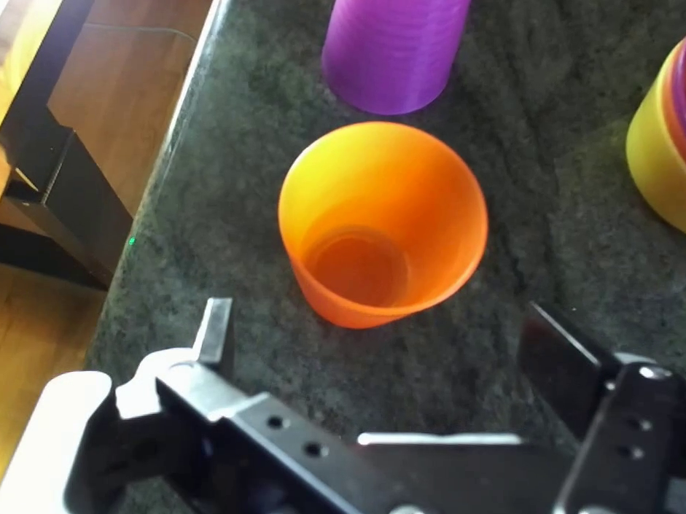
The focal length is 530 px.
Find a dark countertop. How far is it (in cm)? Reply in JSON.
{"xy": [216, 233], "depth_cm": 28.6}
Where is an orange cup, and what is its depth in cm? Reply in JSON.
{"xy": [383, 226], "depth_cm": 27.5}
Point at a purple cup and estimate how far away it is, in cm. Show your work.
Pixel: (391, 61)
Edges: (321, 57), (454, 57)
Size in pixels = 454 - 321 = 133 px
Real size ~ 7.4 cm
Depth = focal length * real size / size in pixels = 530 * 7.4 / 133 = 29.5 cm
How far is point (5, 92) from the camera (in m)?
0.465
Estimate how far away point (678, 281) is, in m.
0.277
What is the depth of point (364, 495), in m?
0.073
